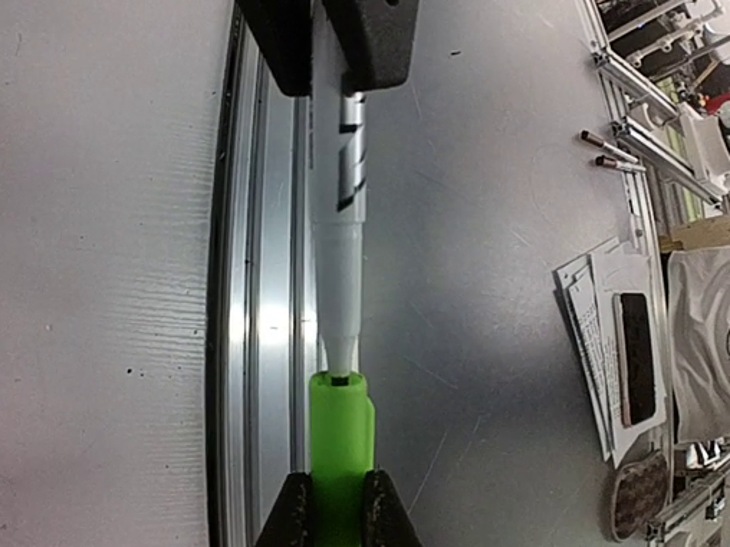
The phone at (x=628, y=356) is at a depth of 49.1cm.
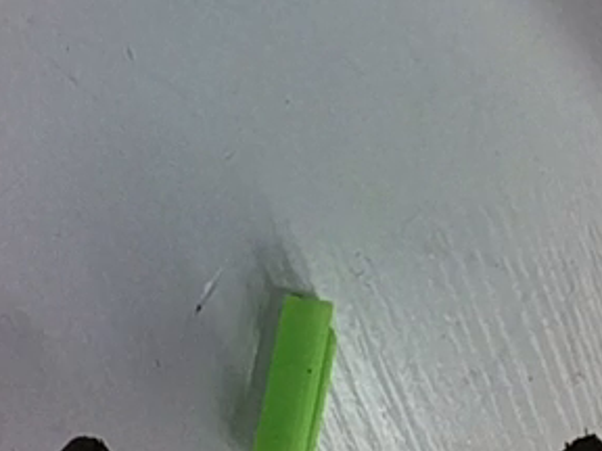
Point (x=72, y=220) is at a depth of 15.0cm.
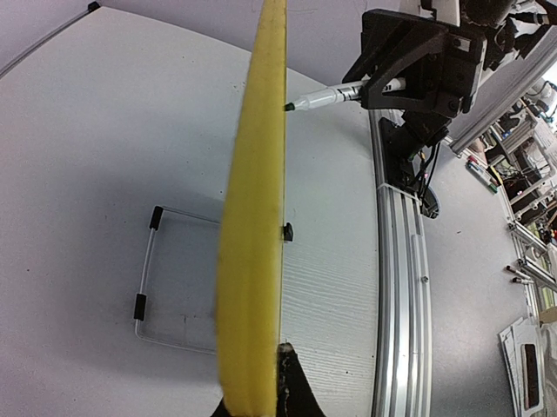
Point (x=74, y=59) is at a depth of 41.5cm.
